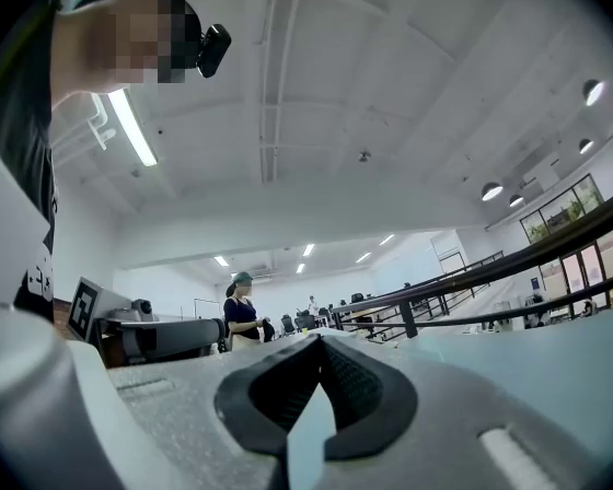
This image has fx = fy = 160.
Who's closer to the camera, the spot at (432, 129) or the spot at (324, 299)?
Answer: The spot at (432, 129).
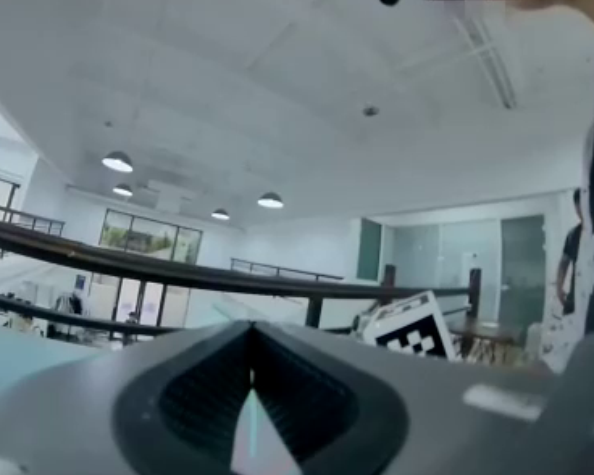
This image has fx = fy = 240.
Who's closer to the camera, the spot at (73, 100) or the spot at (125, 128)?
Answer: The spot at (73, 100).
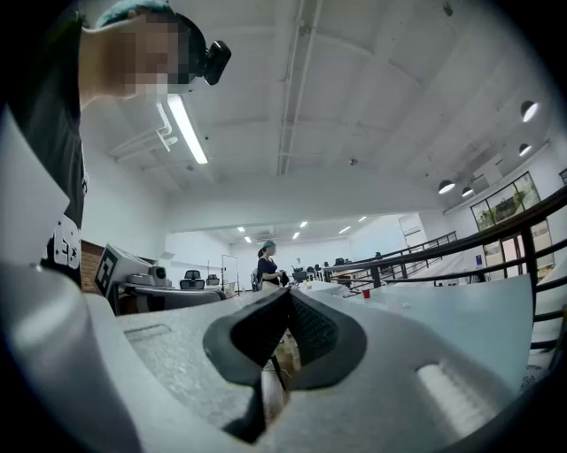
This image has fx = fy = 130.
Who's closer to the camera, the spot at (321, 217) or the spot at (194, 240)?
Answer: The spot at (321, 217).
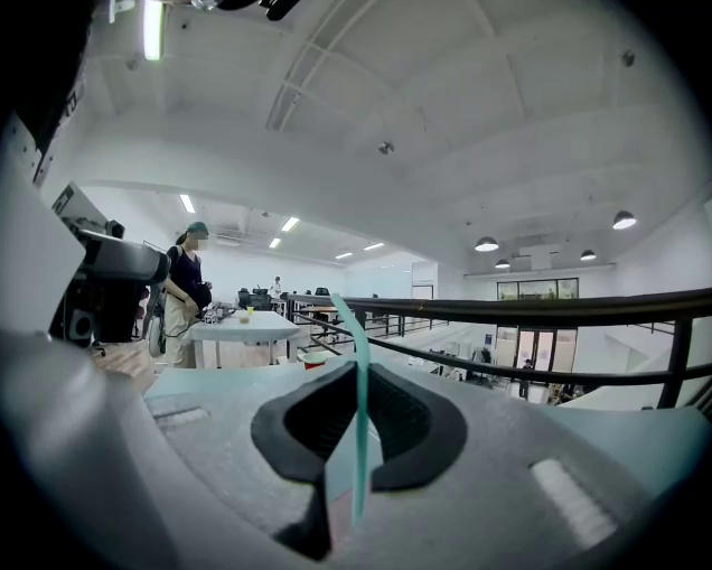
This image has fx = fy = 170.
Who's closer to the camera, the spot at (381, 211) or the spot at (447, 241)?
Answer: The spot at (381, 211).
